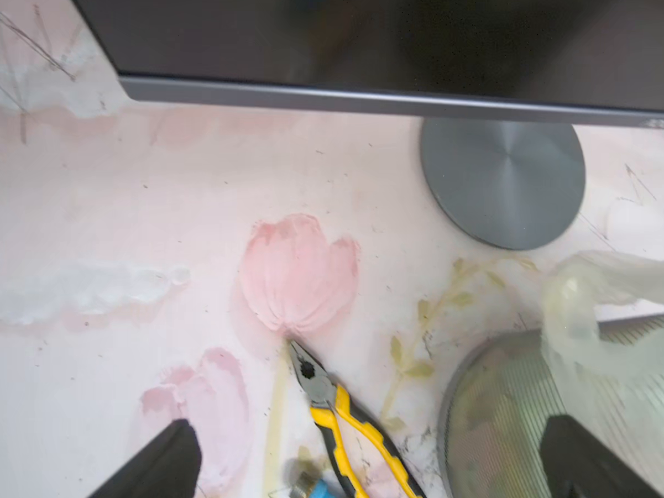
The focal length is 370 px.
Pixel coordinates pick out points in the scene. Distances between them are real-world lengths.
The estimated distance from pixel (221, 92) to pixel (517, 28) is 13.4 cm.
Between pixel (221, 92) and pixel (435, 445), the greater distance from the camera belongs to pixel (435, 445).
The depth of pixel (517, 28) is 14.3 cm.
The image puts pixel (129, 66) at a depth of 16.3 cm.
